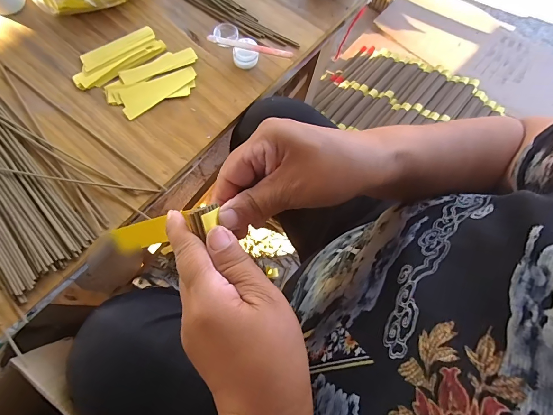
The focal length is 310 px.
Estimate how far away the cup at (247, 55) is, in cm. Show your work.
Edges: (246, 38), (246, 70)
Physical span ≈ 4.7 cm
Apparent span = 70 - 38 = 32 px
Depth = focal length · physical span / apparent span = 310 · 4.7 / 32 = 45.5 cm
